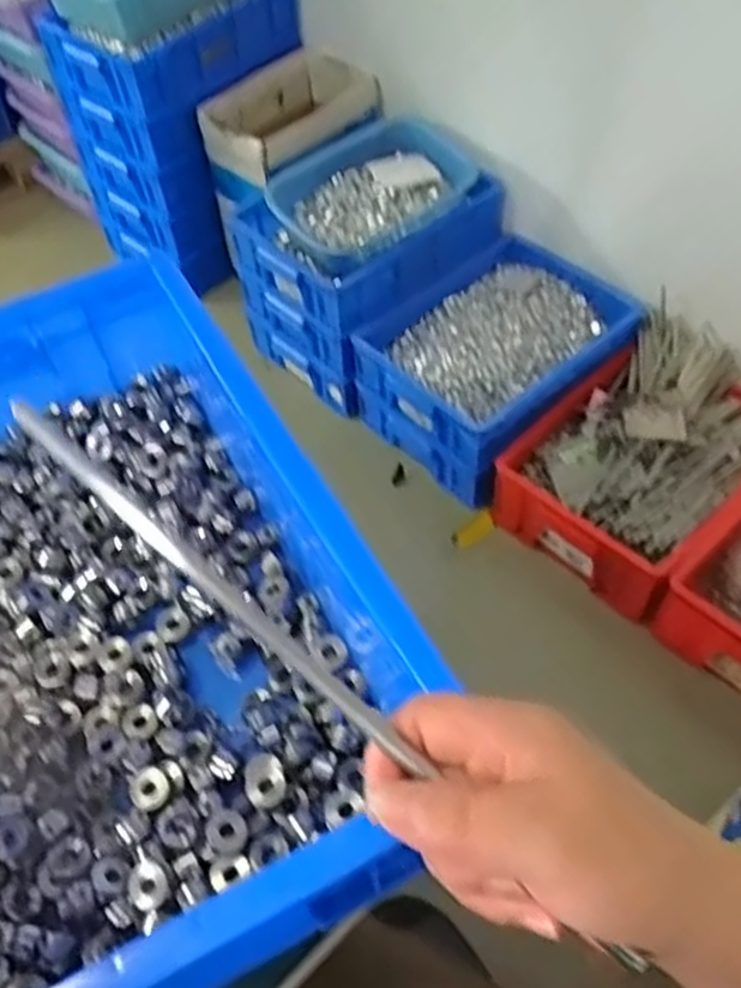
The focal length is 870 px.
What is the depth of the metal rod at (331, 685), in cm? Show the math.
Edge pixels: (13, 403), (645, 970)
Real size ≈ 31.4 cm
Apparent size = √((645 − 13)² + (970 − 403)²) = 849 px
Distance = focal length × real size / apparent size = 870 × 31.4 / 849 = 32.2 cm
